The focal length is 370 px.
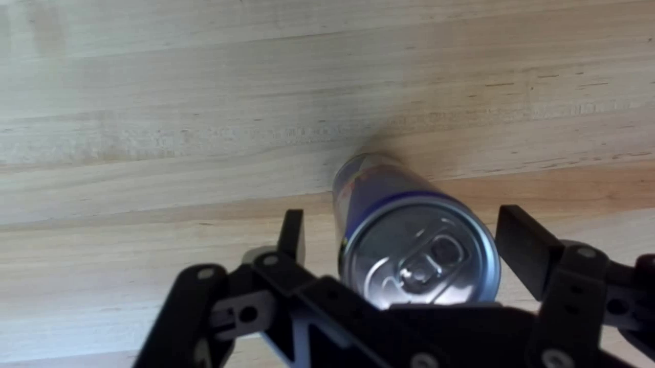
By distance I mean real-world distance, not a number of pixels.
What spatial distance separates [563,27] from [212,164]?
241mm

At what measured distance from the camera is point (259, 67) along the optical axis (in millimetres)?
237

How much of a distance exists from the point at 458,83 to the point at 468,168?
56 millimetres

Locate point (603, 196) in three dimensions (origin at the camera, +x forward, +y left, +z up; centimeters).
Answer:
(25.5, -18.6, -1.1)

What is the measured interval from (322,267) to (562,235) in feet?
0.553

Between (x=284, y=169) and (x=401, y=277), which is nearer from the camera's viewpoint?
(x=401, y=277)

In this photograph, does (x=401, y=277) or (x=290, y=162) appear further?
(x=290, y=162)

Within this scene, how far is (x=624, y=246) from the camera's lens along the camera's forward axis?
262 mm

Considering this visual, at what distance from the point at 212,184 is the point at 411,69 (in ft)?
0.493

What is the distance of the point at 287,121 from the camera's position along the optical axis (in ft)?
0.798

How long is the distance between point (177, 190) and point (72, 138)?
0.242 feet

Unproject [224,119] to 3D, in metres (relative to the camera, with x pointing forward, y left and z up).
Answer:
(0.242, 0.069, 0.039)

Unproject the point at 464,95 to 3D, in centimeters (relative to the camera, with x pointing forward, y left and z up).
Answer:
(24.2, -8.6, 5.5)

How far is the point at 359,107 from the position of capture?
0.242m

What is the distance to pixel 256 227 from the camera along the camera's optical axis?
0.255 meters

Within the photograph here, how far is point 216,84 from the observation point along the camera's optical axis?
23.9cm

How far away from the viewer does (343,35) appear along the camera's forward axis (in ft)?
0.769

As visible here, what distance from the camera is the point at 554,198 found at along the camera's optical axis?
0.255 meters

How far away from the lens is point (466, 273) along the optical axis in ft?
0.449

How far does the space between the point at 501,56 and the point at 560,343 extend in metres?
0.208

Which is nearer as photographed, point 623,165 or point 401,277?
point 401,277
